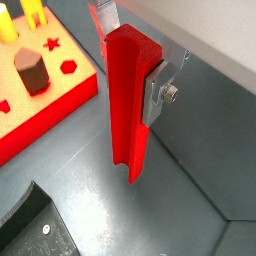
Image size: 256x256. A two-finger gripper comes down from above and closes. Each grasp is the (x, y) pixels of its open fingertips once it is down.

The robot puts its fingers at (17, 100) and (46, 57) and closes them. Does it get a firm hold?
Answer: Yes

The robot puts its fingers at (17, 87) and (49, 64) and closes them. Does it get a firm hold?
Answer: Yes

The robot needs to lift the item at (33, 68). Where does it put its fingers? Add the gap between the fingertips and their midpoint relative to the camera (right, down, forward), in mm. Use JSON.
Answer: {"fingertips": [[16, 85], [52, 67]], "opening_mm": 65, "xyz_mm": [-161, -70, 278]}

